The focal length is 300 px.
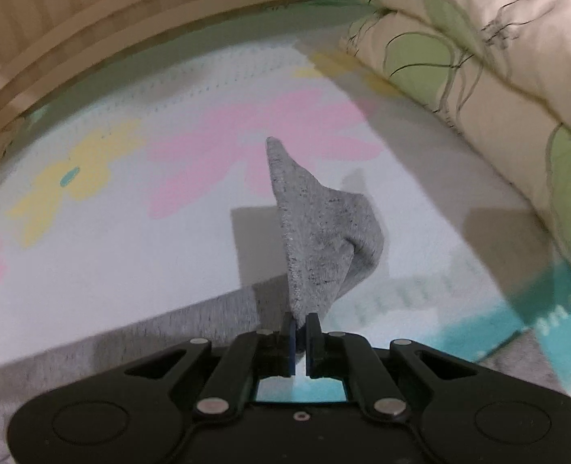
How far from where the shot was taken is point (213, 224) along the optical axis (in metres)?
0.33

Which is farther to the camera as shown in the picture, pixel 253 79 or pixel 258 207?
pixel 253 79

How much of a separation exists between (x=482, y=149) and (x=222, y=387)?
13.86 inches

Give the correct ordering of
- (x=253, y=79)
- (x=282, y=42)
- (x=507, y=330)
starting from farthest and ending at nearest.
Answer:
(x=282, y=42) → (x=253, y=79) → (x=507, y=330)

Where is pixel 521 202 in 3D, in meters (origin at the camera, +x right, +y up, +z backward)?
(0.260, 0.039, -0.254)

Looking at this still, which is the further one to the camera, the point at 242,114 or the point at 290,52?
the point at 290,52

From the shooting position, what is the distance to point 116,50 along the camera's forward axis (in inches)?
29.94

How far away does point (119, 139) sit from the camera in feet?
1.65

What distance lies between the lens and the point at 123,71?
0.74 meters

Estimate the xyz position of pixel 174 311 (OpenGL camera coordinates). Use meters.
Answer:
(-0.108, -0.075, -0.268)

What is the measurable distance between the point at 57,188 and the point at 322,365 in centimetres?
60.1

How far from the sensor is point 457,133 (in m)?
0.33

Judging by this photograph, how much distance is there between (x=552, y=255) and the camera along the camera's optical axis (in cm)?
21.4

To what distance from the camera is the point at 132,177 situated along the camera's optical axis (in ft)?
1.39

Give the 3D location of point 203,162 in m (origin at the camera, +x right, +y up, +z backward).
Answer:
(-0.117, 0.100, -0.410)

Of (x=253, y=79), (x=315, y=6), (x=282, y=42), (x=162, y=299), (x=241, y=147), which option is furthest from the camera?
(x=315, y=6)

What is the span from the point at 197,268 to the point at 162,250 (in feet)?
0.18

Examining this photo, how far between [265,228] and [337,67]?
0.42 m

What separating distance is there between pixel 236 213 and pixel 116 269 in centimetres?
16.5

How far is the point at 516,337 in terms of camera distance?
0.18m

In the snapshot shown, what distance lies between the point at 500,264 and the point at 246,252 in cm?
25.4

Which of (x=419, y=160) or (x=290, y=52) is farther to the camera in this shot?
(x=290, y=52)

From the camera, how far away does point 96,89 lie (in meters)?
0.70
